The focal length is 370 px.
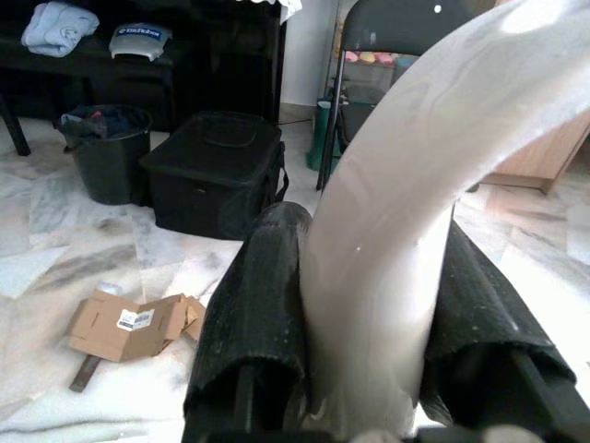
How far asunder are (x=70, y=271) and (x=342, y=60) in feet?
3.218

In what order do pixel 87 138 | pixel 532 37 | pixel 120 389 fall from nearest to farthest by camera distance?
pixel 532 37 < pixel 120 389 < pixel 87 138

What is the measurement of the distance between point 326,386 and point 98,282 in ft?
3.614

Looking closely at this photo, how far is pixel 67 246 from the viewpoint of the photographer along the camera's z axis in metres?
1.098

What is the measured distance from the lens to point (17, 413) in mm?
747

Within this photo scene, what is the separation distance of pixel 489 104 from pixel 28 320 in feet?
3.660

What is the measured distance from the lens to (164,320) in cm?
86.6

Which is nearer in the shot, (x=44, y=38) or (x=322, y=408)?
(x=322, y=408)

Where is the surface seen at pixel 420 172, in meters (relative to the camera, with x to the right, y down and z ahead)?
(0.021, -0.007, 0.063)

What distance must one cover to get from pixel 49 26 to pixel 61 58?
100 millimetres

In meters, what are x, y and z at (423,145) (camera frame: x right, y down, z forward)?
(0.022, -0.012, 0.063)

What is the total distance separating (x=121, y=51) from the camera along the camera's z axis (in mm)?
1156

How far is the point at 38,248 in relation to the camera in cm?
108.0

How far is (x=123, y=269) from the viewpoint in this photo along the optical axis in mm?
1052

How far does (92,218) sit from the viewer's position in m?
1.206

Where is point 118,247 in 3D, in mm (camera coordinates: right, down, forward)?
(-533, 95, 1117)

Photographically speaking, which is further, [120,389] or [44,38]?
[44,38]

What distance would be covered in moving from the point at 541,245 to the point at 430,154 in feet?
5.095

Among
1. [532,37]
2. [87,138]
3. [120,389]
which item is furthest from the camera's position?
[87,138]

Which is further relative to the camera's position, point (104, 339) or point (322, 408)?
point (104, 339)

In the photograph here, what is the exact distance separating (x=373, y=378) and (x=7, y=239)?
4.426ft

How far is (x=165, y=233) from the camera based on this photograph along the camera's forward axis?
1188mm

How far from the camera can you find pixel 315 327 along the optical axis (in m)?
0.061
